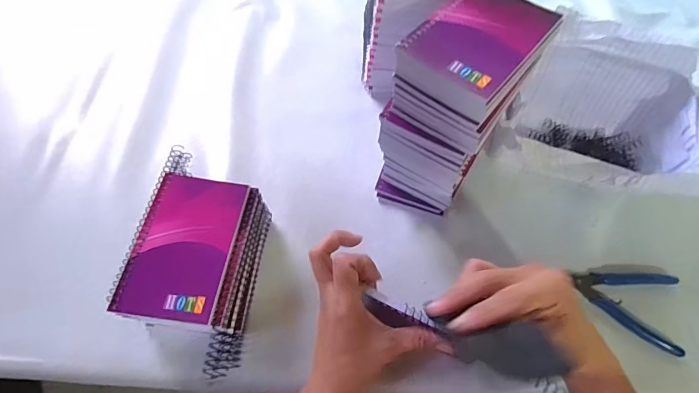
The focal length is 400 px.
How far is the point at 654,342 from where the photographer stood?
39.3cm

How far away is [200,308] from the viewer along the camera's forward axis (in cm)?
31.7

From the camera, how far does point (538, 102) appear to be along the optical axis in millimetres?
510

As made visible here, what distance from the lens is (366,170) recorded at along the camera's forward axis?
485 mm

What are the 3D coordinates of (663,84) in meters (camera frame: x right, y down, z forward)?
(0.359, -0.128, 0.456)

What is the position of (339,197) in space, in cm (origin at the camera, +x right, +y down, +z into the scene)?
(-1.2, 0.2, 46.7)

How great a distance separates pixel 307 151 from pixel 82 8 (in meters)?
0.446

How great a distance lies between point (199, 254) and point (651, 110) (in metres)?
0.527

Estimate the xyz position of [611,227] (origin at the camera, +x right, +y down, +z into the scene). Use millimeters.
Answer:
(289, 35, 439)

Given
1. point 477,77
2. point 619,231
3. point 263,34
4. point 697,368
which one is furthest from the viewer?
point 263,34

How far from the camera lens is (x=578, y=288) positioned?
0.413 m

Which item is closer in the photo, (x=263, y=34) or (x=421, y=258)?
(x=421, y=258)

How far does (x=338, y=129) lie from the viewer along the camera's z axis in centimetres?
51.7

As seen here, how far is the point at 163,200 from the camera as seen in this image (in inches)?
14.13

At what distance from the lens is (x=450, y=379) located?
0.328 meters

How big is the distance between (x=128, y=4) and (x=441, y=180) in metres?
0.600

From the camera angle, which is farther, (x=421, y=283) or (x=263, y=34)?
(x=263, y=34)

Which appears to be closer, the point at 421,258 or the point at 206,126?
the point at 421,258

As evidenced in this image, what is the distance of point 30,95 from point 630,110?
77.5 cm

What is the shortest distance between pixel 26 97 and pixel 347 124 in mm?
424

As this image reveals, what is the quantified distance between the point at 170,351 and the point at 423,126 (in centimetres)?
30.8

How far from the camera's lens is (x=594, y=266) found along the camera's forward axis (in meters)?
0.431

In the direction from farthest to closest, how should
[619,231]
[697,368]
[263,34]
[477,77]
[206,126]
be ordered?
1. [263,34]
2. [206,126]
3. [619,231]
4. [697,368]
5. [477,77]
